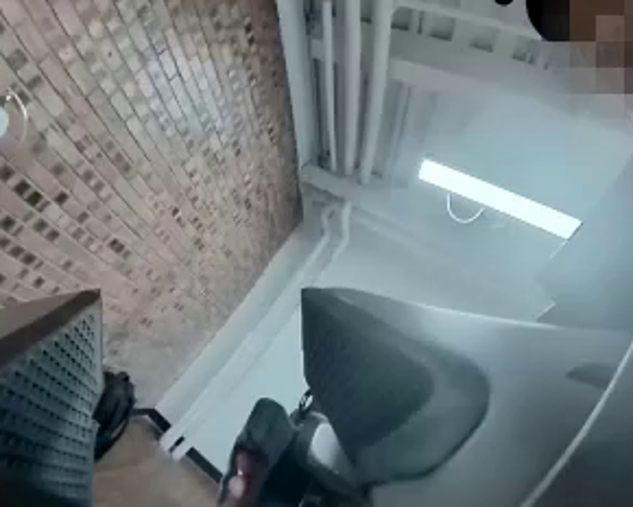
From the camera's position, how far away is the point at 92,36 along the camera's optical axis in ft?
2.074

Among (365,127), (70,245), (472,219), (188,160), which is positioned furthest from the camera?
(472,219)

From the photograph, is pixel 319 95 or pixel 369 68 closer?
pixel 369 68

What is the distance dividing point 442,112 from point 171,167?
192.9 centimetres

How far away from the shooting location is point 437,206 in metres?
2.827

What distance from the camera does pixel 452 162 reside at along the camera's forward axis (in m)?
2.647

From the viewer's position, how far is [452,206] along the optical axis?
272.6cm

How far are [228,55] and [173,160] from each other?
20.98 inches

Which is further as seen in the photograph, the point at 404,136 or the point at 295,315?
the point at 295,315

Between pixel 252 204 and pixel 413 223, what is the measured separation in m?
1.297

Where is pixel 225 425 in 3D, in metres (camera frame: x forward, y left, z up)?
(2.669, 0.632, -1.407)

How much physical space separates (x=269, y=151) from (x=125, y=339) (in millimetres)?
1447

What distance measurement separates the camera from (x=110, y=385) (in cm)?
156.4

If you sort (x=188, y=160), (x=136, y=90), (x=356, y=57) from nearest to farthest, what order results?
(x=136, y=90)
(x=188, y=160)
(x=356, y=57)

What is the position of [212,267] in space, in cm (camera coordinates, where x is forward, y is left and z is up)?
(223.0, 68.3, -11.9)

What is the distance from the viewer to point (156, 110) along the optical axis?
1.024 m

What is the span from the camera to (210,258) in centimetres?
212.3

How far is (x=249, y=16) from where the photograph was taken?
1179mm

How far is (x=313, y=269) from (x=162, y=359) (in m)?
1.442

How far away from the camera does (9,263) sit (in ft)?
2.719

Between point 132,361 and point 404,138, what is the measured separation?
2596mm

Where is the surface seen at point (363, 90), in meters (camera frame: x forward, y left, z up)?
(1.952, -0.341, 0.982)

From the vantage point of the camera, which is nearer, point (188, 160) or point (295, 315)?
point (188, 160)
